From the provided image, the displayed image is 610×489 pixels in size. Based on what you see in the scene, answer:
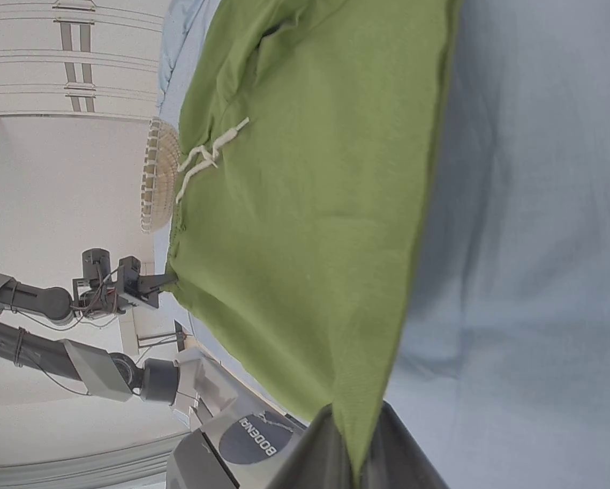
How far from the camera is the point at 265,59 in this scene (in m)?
0.213

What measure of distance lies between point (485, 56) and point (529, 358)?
126 mm

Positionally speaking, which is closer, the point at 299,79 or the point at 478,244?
the point at 478,244

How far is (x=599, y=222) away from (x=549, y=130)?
0.122 ft

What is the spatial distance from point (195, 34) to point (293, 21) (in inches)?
27.56

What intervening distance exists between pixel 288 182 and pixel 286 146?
2.8 centimetres

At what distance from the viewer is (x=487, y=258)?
9.5 cm

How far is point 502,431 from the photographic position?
0.086 metres

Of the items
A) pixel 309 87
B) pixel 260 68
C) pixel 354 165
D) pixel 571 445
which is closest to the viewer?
pixel 571 445

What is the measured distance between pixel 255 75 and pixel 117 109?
2503 mm

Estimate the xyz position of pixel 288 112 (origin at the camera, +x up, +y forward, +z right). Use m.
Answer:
(0.098, 0.198, -0.014)

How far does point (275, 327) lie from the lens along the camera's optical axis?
18.8cm

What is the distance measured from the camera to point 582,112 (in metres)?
0.061

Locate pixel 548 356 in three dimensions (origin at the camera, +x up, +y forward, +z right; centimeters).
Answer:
(-4.1, 7.3, 8.9)

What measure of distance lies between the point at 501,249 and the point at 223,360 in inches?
15.89

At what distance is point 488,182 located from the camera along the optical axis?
0.307ft

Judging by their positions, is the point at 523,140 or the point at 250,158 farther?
the point at 250,158

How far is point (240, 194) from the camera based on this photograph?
0.250 meters

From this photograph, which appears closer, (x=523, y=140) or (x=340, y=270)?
(x=523, y=140)

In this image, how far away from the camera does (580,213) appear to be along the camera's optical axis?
0.065m

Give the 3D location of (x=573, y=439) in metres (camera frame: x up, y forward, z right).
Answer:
(-0.076, 0.061, 0.102)

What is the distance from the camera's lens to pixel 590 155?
0.199ft

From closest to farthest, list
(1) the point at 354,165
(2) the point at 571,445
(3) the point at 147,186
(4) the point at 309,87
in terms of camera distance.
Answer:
1. (2) the point at 571,445
2. (1) the point at 354,165
3. (4) the point at 309,87
4. (3) the point at 147,186
